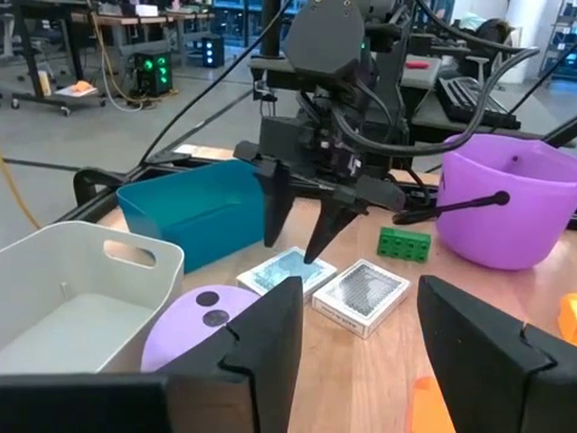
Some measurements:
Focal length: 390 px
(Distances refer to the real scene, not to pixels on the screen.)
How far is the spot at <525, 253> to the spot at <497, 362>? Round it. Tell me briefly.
Somewhere around 45 centimeters.
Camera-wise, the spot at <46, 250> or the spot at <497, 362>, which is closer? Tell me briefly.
The closer one is the spot at <497, 362>.
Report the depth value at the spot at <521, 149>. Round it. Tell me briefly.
Somewhere near 52 centimeters.
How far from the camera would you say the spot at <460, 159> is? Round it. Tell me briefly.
43 centimeters, roughly.
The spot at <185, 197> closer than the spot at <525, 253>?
No.
